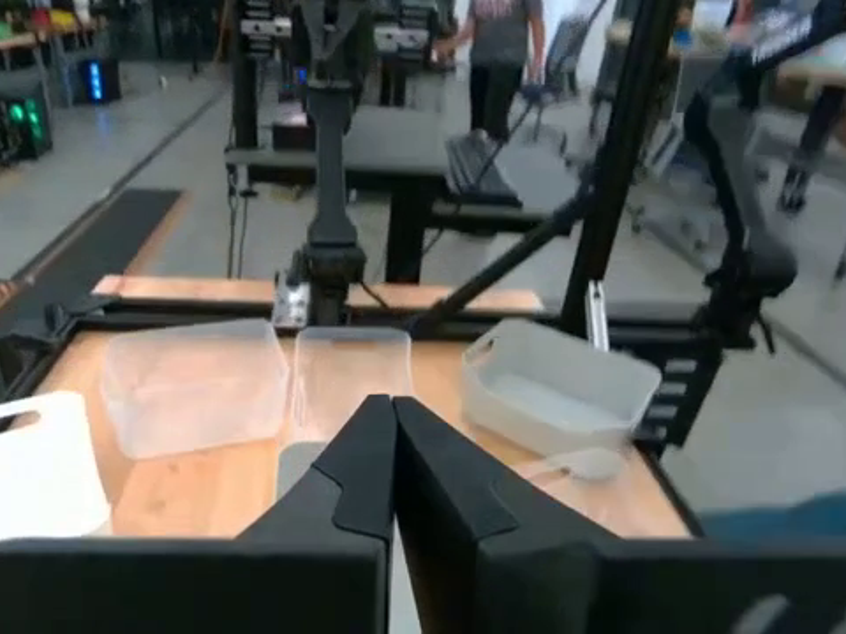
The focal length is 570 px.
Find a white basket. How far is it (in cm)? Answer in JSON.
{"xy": [556, 393], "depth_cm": 72.8}
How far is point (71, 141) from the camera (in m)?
4.713
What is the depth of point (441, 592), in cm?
7.2
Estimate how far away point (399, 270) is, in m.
1.252
